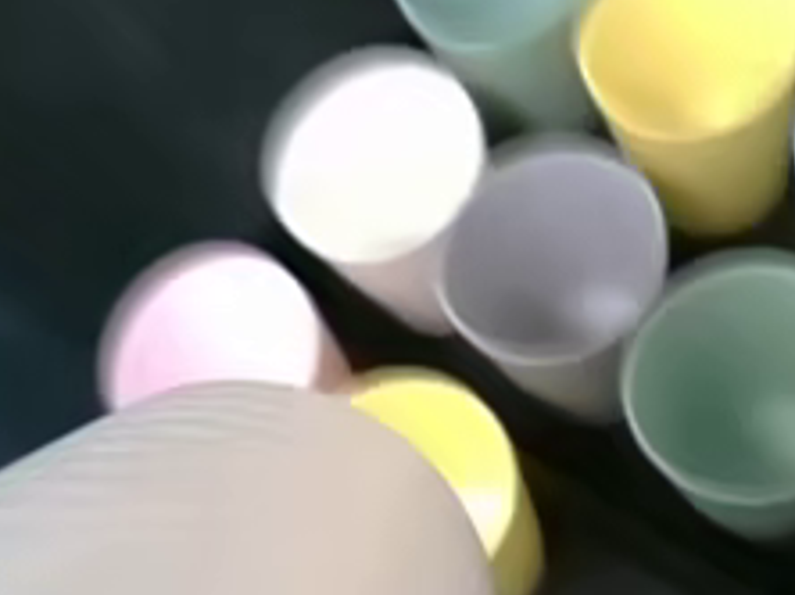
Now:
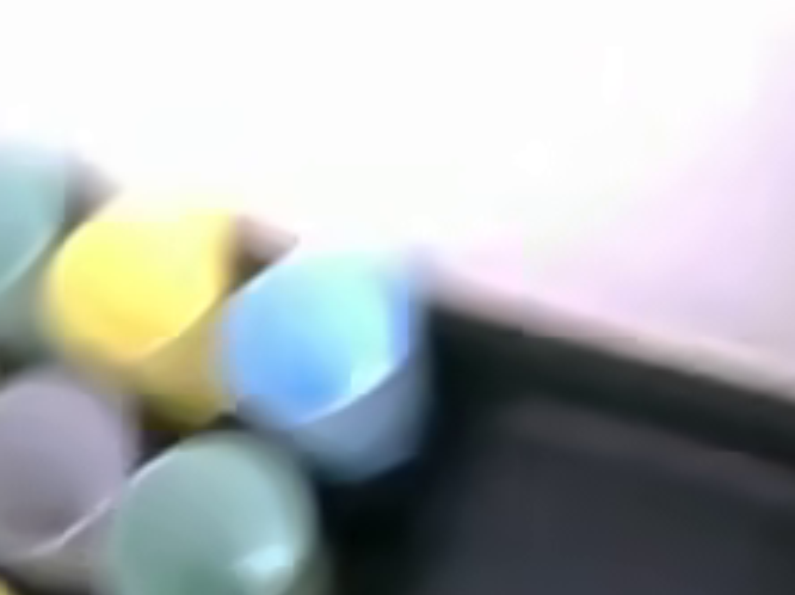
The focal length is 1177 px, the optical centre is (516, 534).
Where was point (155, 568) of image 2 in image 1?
[678, 408]
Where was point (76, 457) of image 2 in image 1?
[596, 256]
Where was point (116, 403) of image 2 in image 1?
[650, 196]
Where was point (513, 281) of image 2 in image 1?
out of view
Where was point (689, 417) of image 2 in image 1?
out of view
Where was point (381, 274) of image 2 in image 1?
out of view
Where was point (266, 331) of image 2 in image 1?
out of view
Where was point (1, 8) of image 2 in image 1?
out of view
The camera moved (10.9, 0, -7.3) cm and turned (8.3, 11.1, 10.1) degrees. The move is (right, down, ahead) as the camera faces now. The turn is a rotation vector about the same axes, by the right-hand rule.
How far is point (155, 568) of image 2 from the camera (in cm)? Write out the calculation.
Match in image 1: (678, 408)
Lens distortion: small
Corrected for the turn = (678, 408) rotated by (-8.3, -11.1, -10.1) degrees = (440, 573)
Shift in x = 440 - 155 = 285 px
Pixels from centre = 440 - 516 = -76 px
Depth = (focal length * move right - pixels from centre * move ahead) / shift = (1177 * 10.9 - (-76) * (-7.3)) / 285 = (12829.3 - 554.8) / 285 = 12274.5 / 285 = 43.1 cm
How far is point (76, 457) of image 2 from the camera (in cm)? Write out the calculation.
Match in image 1: (596, 256)
Lens distortion: small
Corrected for the turn = (596, 256) rotated by (-8.3, -11.1, -10.1) degrees = (334, 440)
Shift in x = 334 - 76 = 258 px
Pixels from centre = 334 - 516 = -182 px
Depth = (focal length * move right - pixels from centre * move ahead) / shift = (1177 * 10.9 - (-182) * (-7.3)) / 258 = (12829.3 - 1328.6) / 258 = 11500.7 / 258 = 44.6 cm
